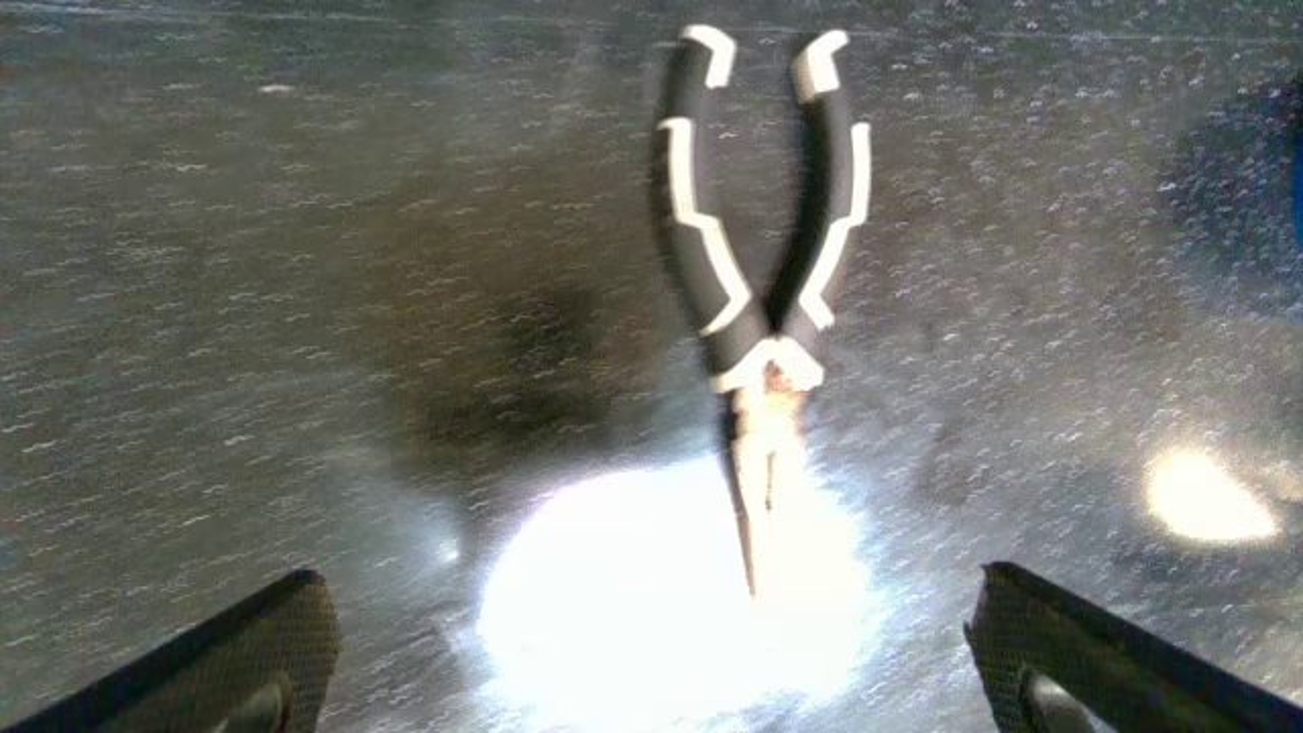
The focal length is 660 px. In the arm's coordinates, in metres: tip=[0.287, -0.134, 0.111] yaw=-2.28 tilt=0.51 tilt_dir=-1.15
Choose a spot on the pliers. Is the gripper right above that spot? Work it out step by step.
Pliers: pixel (758, 334)
Spot straight below the gripper: (582, 488)
Gap right in the picture ≈ 0.052 m
Gap up in the picture ≈ 0.046 m
Picture right, in the arm's axes = (cos(yaw), sin(yaw)) = (cos(-2.28), sin(-2.28)) = (-0.651, -0.759)
Picture up, in the arm's axes = (-sin(yaw), cos(yaw)) = (0.759, -0.651)
Move = gap right × picture right + gap up × picture up = 0.052 × (-0.651, -0.759) + 0.046 × (0.759, -0.651) = (0.001, -0.069) m
Target = tip + move = (0.287, -0.134) + (0.001, -0.069) = (0.288, -0.203) m
Length of the move = √(0.001² + (-0.069)²) = 0.069 m
Lined up (within 0.02 m)? 0.069 ≥ 0.02, so no
